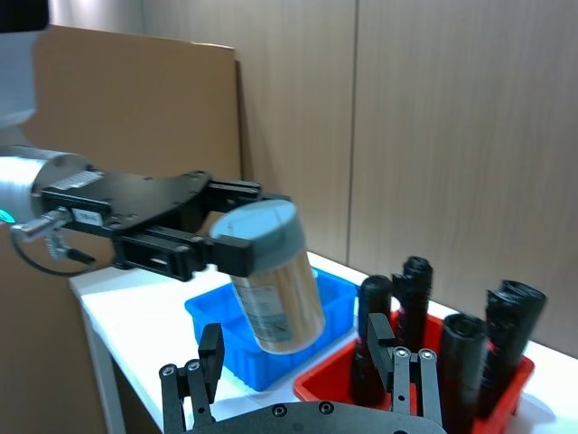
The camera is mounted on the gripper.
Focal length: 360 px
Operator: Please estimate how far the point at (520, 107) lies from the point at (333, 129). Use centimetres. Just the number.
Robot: 35.8
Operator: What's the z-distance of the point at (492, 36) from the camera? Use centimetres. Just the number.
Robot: 51.8
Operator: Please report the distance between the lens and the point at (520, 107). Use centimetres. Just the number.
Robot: 51.0
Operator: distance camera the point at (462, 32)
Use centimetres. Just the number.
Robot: 54.5
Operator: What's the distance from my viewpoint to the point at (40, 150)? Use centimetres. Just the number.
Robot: 23.6
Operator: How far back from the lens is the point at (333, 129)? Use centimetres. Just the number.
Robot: 77.6
